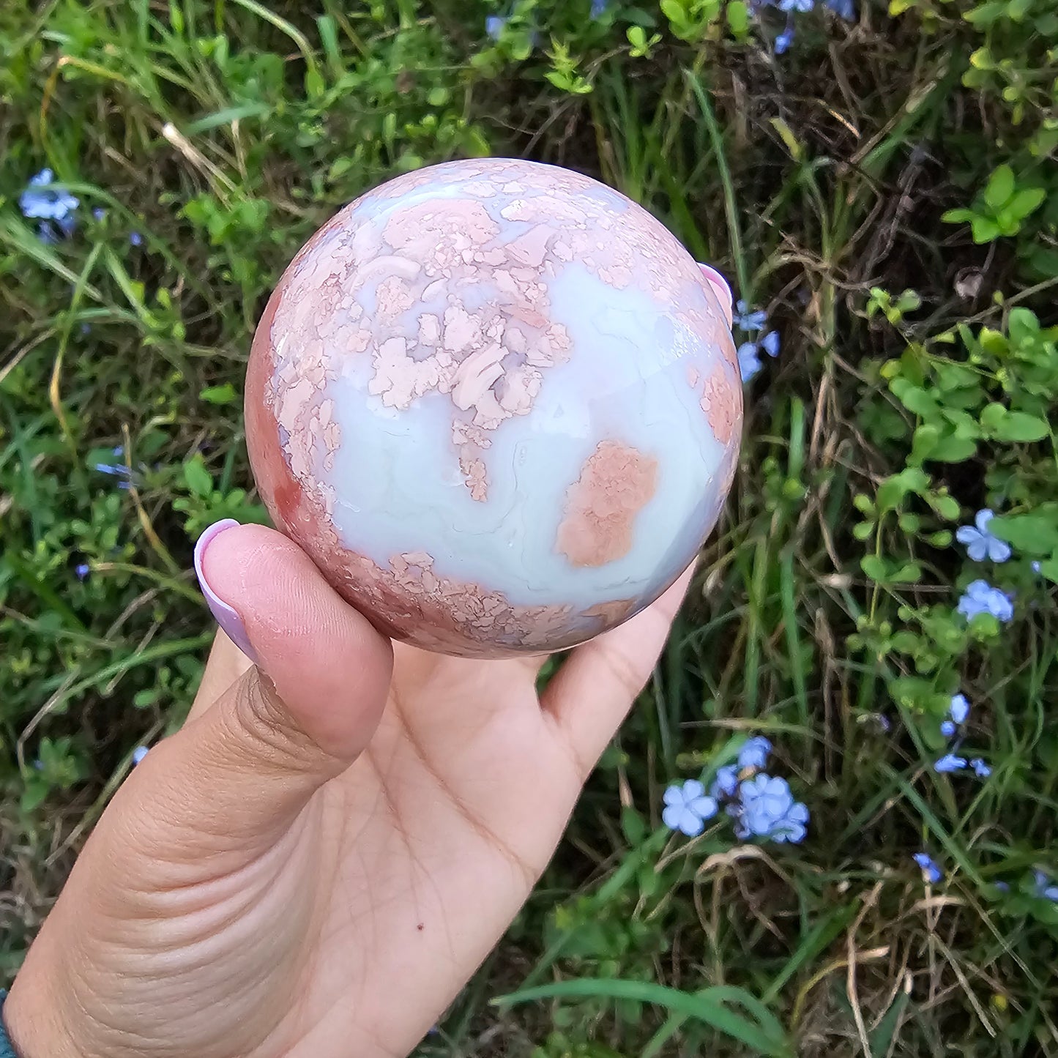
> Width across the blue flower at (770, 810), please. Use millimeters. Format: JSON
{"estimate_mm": 25}
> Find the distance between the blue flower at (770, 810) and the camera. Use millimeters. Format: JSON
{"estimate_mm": 495}
